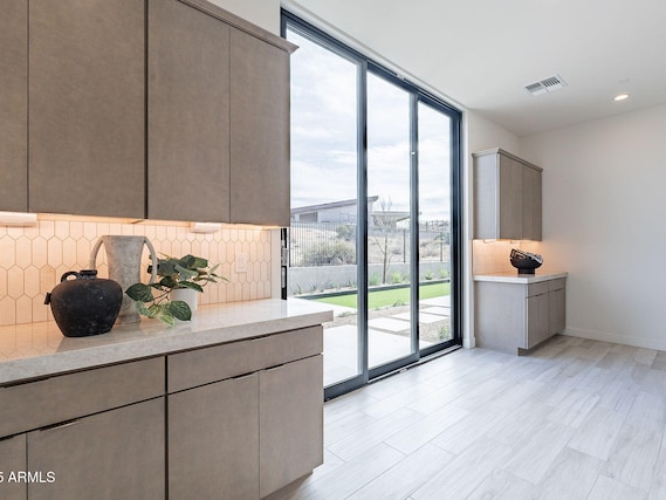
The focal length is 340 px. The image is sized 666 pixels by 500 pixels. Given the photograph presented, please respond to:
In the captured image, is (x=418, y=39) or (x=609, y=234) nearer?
(x=418, y=39)

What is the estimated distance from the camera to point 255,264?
2.35 meters

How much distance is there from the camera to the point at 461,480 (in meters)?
1.86

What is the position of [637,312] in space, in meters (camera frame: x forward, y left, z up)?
(4.30, -3.94, -0.80)

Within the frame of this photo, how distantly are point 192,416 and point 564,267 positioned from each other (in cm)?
532

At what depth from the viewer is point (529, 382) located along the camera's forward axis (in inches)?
125

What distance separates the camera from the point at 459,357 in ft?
12.9

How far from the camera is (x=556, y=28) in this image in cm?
268

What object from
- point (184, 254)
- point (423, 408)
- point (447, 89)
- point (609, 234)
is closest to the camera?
point (184, 254)

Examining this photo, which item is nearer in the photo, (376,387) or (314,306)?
(314,306)

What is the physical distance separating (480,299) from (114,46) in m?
4.27

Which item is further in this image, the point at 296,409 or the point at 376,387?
the point at 376,387

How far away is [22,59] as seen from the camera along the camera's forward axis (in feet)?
4.44

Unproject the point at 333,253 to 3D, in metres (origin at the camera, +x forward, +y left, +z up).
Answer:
(2.98, -0.01, -0.03)

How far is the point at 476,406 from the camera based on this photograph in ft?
8.89

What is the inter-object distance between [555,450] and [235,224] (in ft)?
7.90

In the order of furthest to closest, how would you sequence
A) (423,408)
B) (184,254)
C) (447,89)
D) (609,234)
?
(609,234), (447,89), (423,408), (184,254)

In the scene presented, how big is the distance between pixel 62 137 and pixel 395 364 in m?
3.16

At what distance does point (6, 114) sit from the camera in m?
1.32

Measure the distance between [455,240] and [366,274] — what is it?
5.85ft

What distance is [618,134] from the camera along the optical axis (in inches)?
175

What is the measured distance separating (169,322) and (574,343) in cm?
501

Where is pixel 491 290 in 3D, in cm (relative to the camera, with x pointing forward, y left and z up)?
(423, -199, -51)
